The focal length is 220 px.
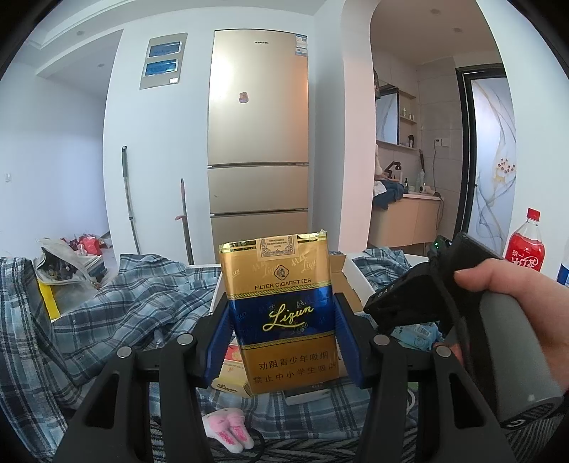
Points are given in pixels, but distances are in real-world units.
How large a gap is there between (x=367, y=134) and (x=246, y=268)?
1417mm

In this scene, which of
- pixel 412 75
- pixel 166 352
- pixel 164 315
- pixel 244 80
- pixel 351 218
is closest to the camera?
pixel 166 352

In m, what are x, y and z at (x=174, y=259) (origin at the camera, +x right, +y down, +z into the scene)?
(-0.888, 0.153, 1.596)

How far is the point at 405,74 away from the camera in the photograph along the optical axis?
1.52 meters

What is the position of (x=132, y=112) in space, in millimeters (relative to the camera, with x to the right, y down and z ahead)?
(-1151, -962, 1136)

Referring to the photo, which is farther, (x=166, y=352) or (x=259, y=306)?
(x=259, y=306)

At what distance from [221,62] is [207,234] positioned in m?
1.21

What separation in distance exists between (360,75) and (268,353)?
1.57 metres

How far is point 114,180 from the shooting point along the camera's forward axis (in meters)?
1.26

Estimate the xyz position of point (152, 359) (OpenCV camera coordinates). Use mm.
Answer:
(-53, 47, 66)

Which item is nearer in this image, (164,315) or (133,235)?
(164,315)

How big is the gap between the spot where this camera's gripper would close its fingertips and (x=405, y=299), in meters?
0.13

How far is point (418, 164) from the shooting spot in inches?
73.03

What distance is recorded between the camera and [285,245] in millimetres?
110

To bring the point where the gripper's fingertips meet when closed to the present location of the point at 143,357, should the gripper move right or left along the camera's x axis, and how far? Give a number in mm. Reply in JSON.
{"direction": "left", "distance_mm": 57}

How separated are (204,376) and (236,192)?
1.07 m

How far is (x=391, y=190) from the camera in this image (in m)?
1.34

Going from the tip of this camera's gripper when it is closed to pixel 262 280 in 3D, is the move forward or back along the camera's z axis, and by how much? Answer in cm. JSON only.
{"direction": "back", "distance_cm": 2.4}

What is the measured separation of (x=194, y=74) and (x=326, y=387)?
1.84 m

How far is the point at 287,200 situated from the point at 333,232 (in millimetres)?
480

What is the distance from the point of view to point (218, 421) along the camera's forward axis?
0.12m

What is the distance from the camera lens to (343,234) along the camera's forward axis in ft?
4.60

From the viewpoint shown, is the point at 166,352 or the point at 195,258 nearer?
the point at 166,352

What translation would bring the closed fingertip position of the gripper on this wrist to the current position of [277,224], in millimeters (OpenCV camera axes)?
(-35, -118, 1047)

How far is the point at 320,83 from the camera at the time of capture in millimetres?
1352

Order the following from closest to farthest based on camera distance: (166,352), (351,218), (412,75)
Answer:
(166,352), (351,218), (412,75)

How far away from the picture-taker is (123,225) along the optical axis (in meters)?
1.40
